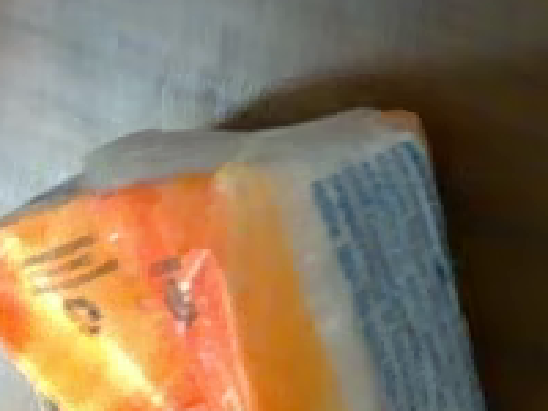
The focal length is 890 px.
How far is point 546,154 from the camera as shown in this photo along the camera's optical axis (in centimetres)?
7.5

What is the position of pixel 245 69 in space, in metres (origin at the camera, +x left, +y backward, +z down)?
(0.003, -0.095, -0.014)

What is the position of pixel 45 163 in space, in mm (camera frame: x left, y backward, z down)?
(30, -125, -5)

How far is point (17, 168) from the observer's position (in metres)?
0.130

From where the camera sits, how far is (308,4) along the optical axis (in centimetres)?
8.7

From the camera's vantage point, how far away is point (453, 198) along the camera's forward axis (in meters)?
0.083

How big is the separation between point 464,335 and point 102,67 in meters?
0.055

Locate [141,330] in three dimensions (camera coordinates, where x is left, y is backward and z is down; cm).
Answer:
(1.3, -9.2, 1.3)

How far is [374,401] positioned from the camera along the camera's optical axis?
0.240ft

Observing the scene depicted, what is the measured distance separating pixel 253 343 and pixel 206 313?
12 mm

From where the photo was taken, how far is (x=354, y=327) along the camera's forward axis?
0.072 metres

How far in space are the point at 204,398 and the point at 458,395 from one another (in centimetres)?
2.6

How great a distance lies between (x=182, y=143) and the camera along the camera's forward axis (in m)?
0.091

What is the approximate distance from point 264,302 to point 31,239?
0.036 metres

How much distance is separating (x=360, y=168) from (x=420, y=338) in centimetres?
1.6

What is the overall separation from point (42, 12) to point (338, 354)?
2.53 inches

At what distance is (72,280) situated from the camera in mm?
95

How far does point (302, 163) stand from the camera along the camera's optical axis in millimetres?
73
